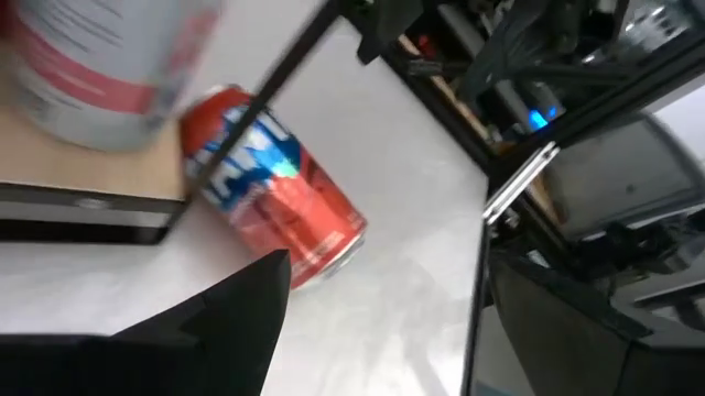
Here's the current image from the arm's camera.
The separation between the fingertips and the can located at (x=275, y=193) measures 10.0 cm.
